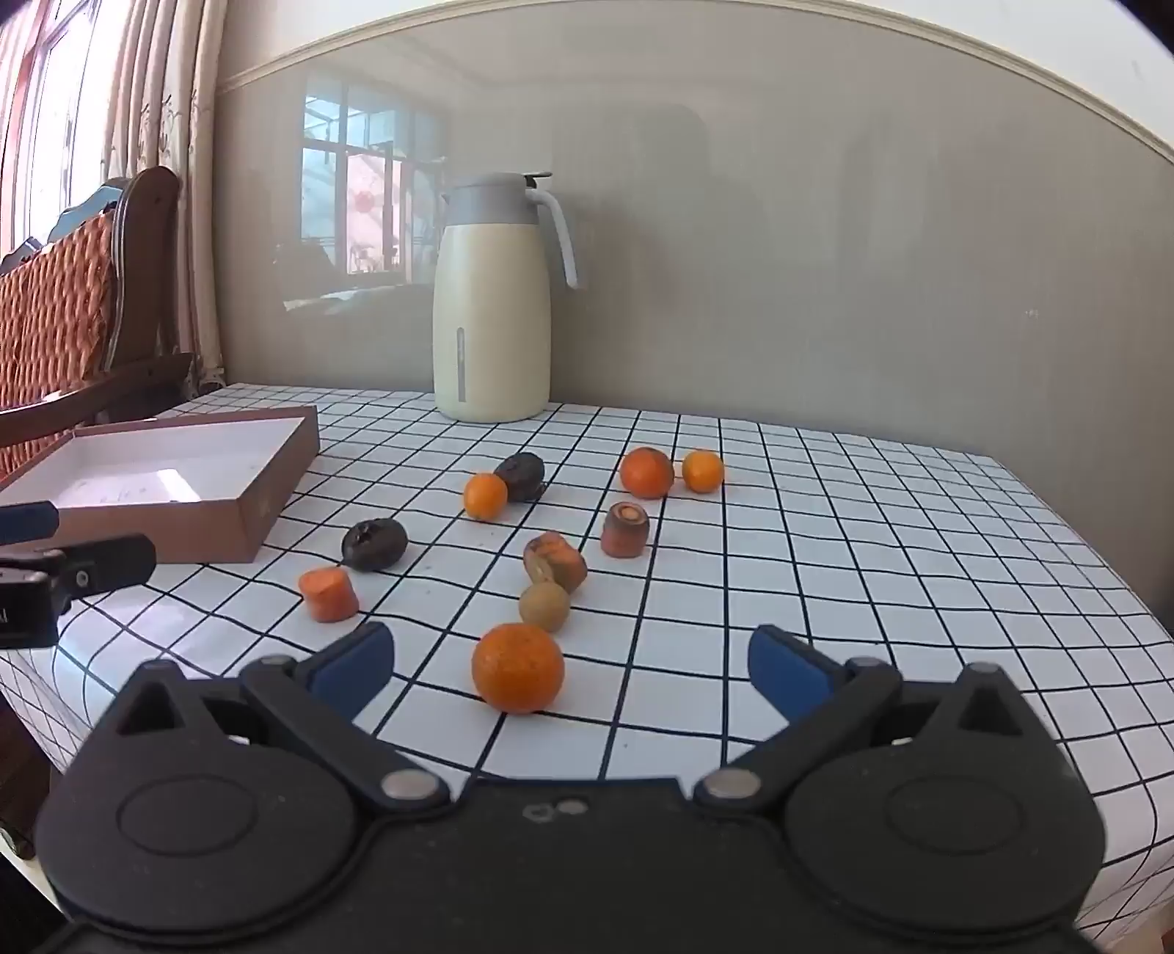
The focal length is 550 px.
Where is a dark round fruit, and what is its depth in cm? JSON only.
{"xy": [373, 544], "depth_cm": 31.6}
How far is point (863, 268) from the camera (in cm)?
54.0
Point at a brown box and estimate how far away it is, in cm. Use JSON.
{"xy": [205, 485], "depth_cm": 41.7}
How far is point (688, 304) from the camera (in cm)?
61.3
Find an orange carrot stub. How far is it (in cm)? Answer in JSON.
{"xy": [328, 591], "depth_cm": 26.4}
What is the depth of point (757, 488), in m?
0.455
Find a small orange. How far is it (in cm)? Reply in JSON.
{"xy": [519, 671], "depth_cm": 21.3}
